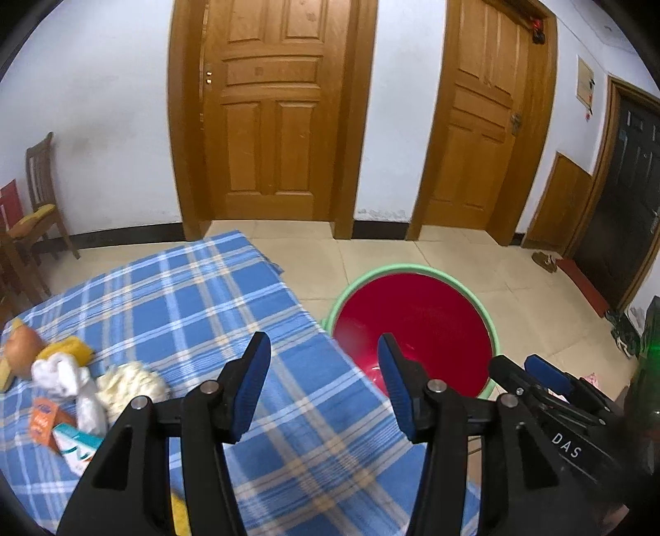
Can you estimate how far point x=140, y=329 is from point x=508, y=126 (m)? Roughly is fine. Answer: About 2.11 meters
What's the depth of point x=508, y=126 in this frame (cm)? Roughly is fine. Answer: About 122 centimeters
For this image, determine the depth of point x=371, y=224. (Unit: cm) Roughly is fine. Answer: About 142 centimeters
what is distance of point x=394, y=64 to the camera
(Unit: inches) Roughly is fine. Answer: About 34 inches
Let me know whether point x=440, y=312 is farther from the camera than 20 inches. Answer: Nope
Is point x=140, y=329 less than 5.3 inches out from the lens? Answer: Nope
